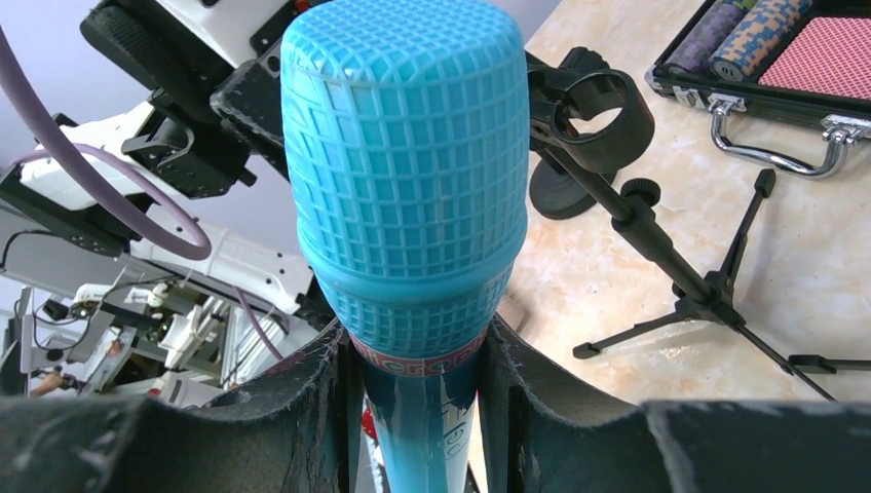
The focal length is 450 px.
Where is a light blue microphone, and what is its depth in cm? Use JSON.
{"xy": [407, 89], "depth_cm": 6.0}
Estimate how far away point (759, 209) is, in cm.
34.7
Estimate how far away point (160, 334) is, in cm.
135.9
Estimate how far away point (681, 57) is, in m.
0.42
